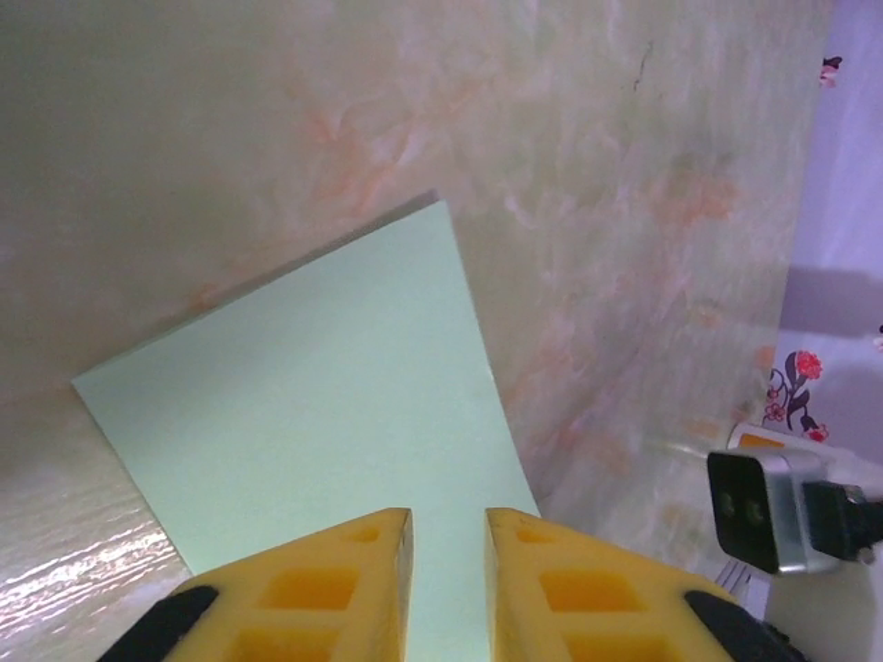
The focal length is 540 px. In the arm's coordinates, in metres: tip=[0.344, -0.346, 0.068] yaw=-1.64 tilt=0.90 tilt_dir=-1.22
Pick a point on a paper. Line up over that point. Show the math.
Paper: pixel (329, 399)
Where the gripper would land: (283, 426)
Offset right in the image: about 0.013 m
Offset up in the image: about 0.004 m
Image right, in the arm's axes = (cos(yaw), sin(yaw)) = (cos(-1.64), sin(-1.64)) = (-0.069, -0.998)
Image up, in the arm's axes = (-sin(yaw), cos(yaw)) = (0.998, -0.069)
Move = offset right * image right + offset up * image up = 0.013 * (-0.069, -0.998) + 0.004 * (0.998, -0.069) = (0.003, -0.013) m
Target = tip + move = (0.344, -0.346) + (0.003, -0.013) = (0.347, -0.359) m
Length of the move = sqrt(0.003^2 + (-0.013)^2) = 0.013 m
Lined up before the move (within 0.02 m)? 0.013 < 0.02, so yes
